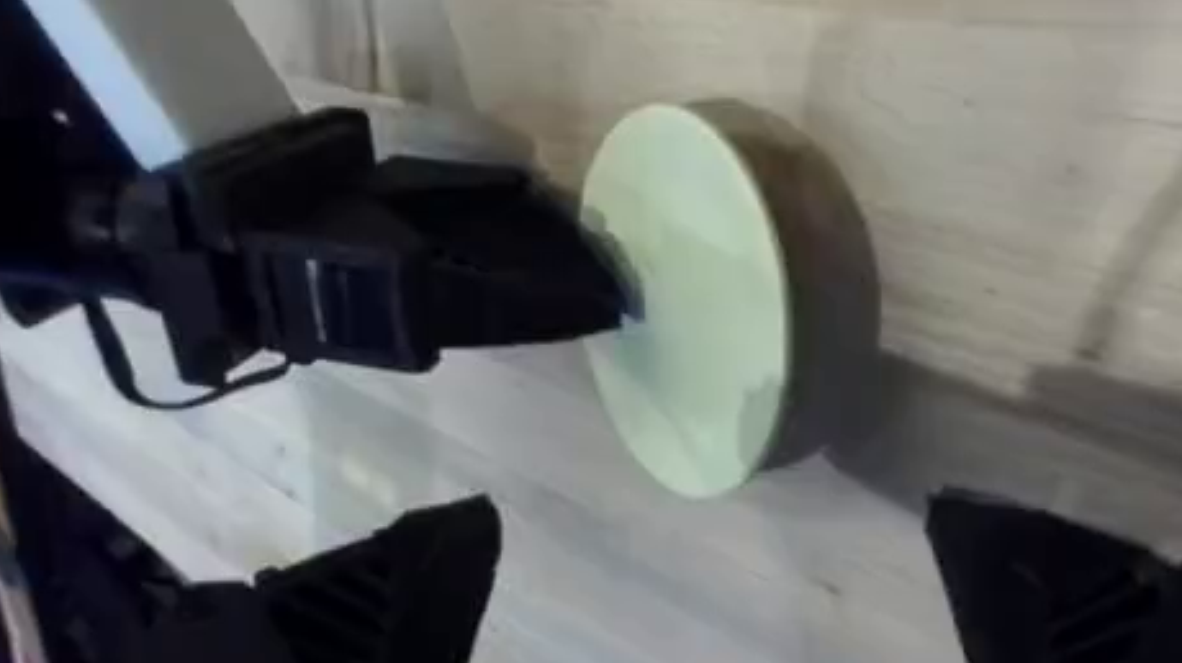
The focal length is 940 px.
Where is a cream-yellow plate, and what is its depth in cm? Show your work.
Pixel: (692, 358)
Opposite edges: (683, 108), (691, 496)
Size in pixels = √((691 − 683)² + (496 − 108)²) = 388 px
True size ≈ 11.2 cm
Distance from the camera = focal length × true size / size in pixels = 940 × 11.2 / 388 = 27.1 cm
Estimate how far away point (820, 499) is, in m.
0.290
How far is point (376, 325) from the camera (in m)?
0.267
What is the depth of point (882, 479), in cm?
27.4
